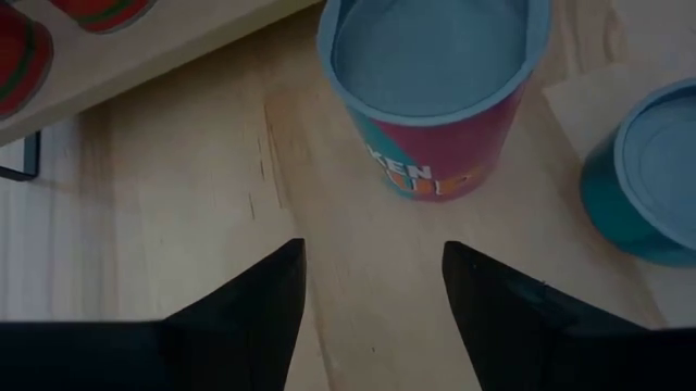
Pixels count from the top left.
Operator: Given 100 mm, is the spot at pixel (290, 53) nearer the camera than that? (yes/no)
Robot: no
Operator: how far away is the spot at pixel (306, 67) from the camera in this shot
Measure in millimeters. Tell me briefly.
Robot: Estimated at 208 mm.
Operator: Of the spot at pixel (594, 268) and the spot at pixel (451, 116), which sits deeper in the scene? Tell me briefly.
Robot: That's the spot at pixel (594, 268).
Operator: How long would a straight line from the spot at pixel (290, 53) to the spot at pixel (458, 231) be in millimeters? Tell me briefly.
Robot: Around 144 mm, point to point.
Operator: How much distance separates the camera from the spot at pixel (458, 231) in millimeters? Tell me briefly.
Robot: 163 mm or so.
